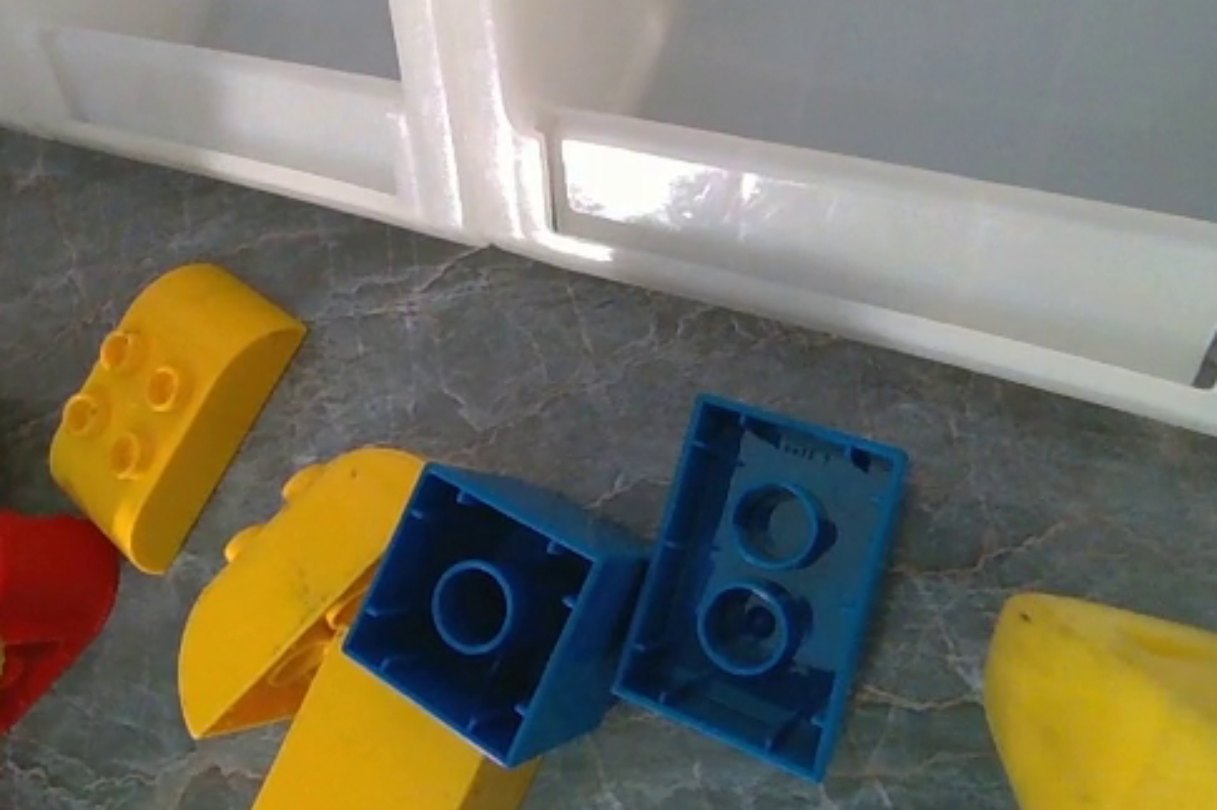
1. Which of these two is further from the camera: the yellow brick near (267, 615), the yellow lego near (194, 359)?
the yellow lego
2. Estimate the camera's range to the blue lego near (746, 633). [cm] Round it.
about 15 cm
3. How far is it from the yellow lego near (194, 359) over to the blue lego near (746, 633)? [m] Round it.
about 0.12 m
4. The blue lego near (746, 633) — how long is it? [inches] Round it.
about 2 in
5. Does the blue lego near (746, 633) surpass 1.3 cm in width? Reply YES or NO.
YES
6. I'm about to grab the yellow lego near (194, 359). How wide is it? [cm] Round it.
about 4 cm
